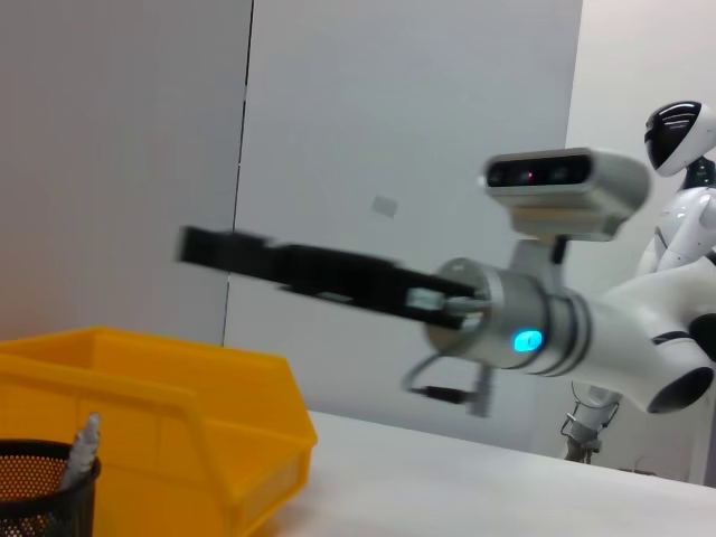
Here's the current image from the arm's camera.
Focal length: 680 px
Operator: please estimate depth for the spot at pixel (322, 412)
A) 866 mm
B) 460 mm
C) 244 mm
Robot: A
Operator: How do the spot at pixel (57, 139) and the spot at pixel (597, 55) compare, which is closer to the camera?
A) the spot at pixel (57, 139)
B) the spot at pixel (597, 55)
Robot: A
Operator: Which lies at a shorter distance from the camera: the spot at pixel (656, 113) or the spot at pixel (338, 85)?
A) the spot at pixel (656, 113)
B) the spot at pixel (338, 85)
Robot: B
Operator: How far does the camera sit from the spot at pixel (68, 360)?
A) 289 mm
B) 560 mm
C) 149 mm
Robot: B
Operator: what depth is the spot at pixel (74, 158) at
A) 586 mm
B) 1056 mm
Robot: A
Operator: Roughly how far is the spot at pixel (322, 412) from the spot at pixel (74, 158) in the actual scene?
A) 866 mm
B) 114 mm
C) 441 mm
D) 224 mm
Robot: C
